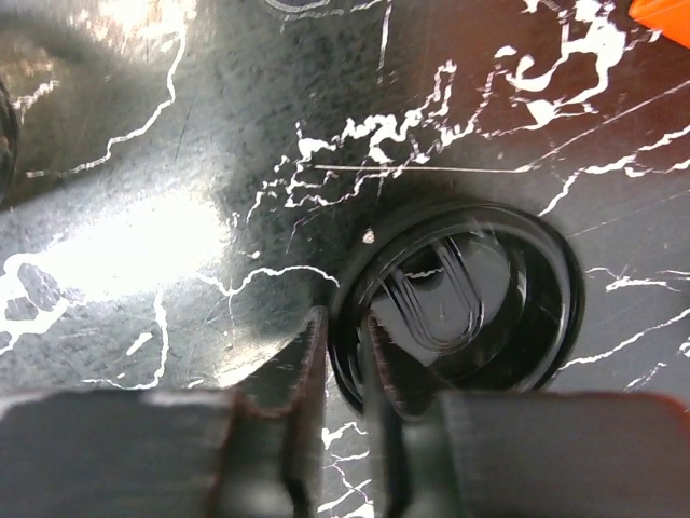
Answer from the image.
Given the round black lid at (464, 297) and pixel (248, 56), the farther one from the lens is the round black lid at (464, 297).
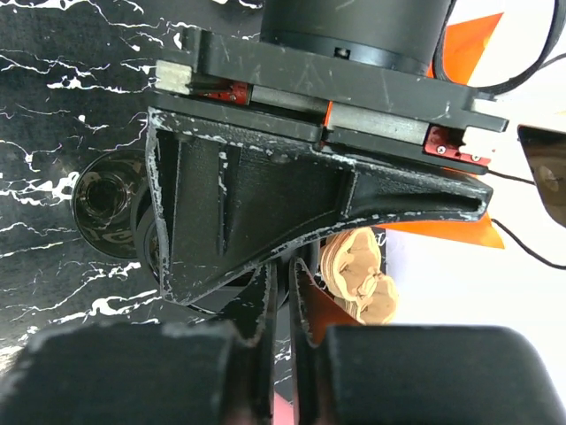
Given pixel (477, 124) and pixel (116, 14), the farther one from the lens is pixel (116, 14).
